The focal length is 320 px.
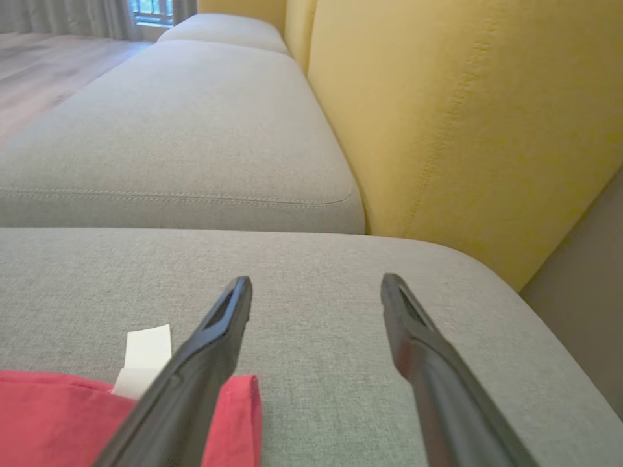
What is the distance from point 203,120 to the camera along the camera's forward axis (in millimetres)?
558

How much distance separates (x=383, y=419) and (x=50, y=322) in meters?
0.215

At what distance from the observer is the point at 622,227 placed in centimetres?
42.9

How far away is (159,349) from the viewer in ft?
0.625

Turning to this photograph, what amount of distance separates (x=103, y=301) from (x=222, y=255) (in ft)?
0.319

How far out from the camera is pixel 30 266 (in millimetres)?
236

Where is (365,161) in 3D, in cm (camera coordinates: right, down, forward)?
(9.1, -12.0, 55.1)

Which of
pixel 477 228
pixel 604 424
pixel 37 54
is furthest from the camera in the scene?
pixel 37 54

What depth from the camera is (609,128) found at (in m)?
0.381

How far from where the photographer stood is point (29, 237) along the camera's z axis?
27.3 centimetres

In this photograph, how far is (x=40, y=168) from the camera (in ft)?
1.329

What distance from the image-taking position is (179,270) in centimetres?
25.5

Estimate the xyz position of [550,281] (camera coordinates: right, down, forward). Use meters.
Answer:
(0.402, 0.081, 0.525)

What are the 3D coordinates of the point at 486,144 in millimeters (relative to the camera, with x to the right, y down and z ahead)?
(206, -105, 383)

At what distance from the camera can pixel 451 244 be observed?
46.5 centimetres

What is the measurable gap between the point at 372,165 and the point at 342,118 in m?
0.224

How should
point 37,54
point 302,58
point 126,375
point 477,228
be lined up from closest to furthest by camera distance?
point 126,375 → point 477,228 → point 302,58 → point 37,54

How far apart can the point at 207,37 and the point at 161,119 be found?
3.285 feet

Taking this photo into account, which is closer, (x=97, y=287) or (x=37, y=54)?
(x=97, y=287)

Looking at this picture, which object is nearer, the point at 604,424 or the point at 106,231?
the point at 604,424

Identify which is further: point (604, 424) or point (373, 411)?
point (604, 424)

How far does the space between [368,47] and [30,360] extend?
0.642m

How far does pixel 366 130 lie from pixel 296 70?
0.628 metres
